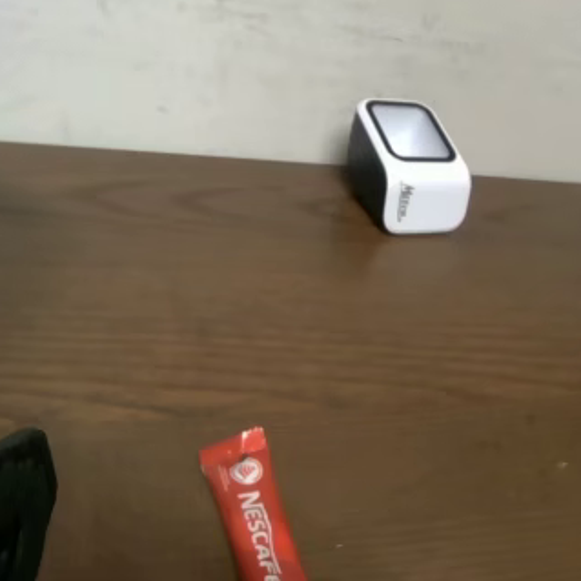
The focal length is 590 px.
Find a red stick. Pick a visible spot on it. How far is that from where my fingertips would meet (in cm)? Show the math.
Where the fingertips would meet: at (328, 463), depth ≈ 9.5 cm
Red stick: at (234, 461), depth ≈ 28.6 cm
Ahead = object depth - fingertip depth = 28.6 - 9.5 = 19.1 cm
Right of the fingertips ≈ -4.8 cm
Down from the fingertips ≈ 6.7 cm
Straight-line distance = √(ahead² + right² + down²) = √(19.1² + (-4.8)² + 6.7²) = 20.8 cm
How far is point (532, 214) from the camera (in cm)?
63.9
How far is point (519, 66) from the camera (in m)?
0.637
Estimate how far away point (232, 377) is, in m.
0.349
